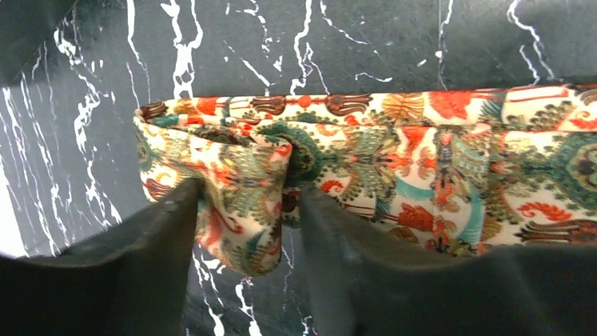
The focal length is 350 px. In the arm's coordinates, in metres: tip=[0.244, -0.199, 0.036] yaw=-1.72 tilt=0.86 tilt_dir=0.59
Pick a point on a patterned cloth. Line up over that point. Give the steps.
Patterned cloth: pixel (462, 167)
Spot straight below the gripper: (247, 188)
Error right in the image ≈ 0.078 m
Error up in the image ≈ 0.027 m
Image right, in the arm's axes = (cos(yaw), sin(yaw)) = (cos(-1.72), sin(-1.72)) = (-0.149, -0.989)
Image up, in the arm's axes = (-sin(yaw), cos(yaw)) = (0.989, -0.149)
Move = error right × image right + error up × image up = 0.078 × (-0.149, -0.989) + 0.027 × (0.989, -0.149) = (0.015, -0.081) m
Target = tip + move = (0.244, -0.199) + (0.015, -0.081) = (0.259, -0.280) m
Length of the move = √(0.015² + (-0.081)²) = 0.082 m
Already lined up (within 0.02 m)? 0.082 ≥ 0.02, so no
